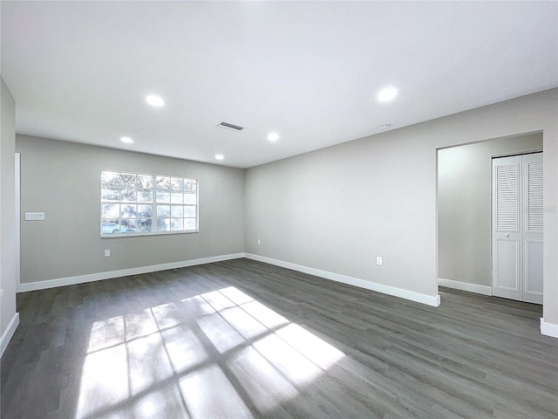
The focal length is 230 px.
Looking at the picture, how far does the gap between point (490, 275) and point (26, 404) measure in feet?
17.6

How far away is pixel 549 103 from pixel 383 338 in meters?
2.99

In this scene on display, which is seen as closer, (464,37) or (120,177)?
(464,37)

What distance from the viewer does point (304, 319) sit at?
9.04 feet

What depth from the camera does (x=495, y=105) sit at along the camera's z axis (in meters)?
2.69

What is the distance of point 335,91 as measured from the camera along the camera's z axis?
2.41 metres

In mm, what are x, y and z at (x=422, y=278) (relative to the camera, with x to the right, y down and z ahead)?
(2033, 982, 3248)

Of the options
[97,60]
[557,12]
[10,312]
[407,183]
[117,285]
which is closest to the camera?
[557,12]

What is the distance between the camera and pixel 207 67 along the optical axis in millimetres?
2018

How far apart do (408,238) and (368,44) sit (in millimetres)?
2676

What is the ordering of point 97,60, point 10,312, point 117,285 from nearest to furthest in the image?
point 97,60, point 10,312, point 117,285

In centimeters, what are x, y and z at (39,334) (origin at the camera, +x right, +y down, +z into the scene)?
(-250, 131, 239)

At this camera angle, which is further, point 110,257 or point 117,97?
point 110,257

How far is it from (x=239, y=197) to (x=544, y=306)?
5.88 m

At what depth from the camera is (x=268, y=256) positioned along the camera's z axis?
592cm

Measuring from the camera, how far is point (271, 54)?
6.05 feet

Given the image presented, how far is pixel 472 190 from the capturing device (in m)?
3.76

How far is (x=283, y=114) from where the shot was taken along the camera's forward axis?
3.01 m

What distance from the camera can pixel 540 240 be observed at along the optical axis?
3158 millimetres

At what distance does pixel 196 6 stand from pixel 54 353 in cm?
305

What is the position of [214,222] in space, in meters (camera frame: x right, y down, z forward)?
(-1.70, 0.33, 6.07)

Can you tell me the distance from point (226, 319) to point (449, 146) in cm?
362

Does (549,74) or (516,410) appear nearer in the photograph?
(516,410)
